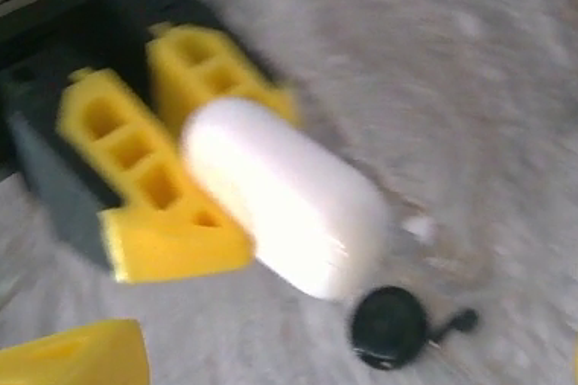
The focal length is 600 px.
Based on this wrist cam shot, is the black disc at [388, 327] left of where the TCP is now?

No

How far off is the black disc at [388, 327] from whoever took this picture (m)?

0.349 meters

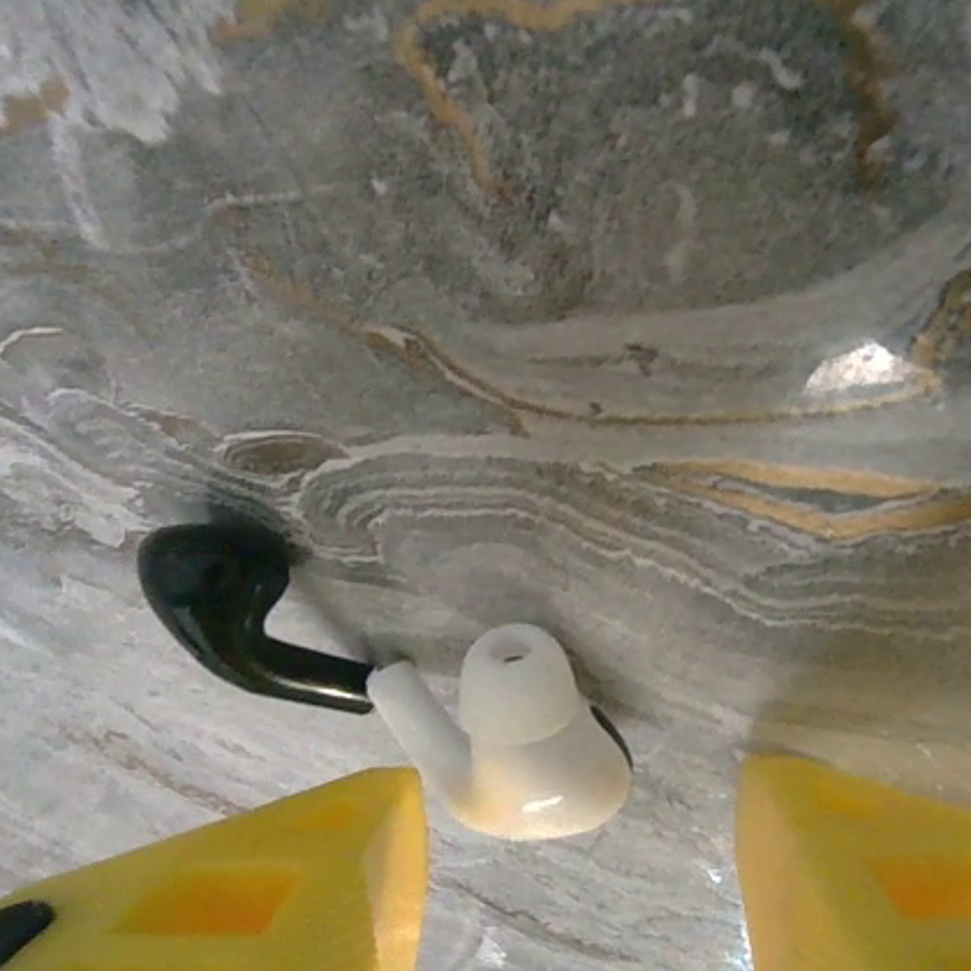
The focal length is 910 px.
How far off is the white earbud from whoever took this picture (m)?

0.093 meters

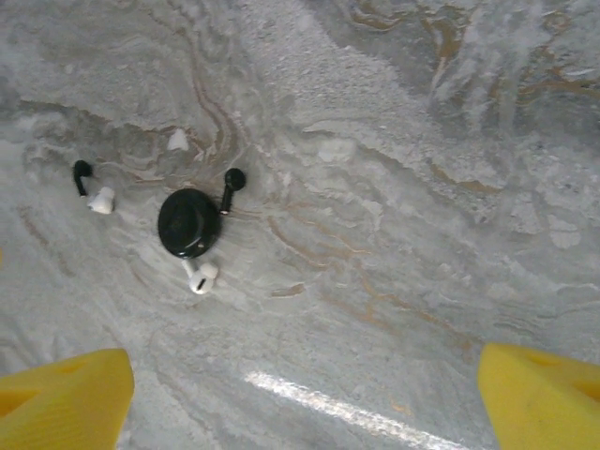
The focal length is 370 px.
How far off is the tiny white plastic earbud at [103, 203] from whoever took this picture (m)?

0.303 meters

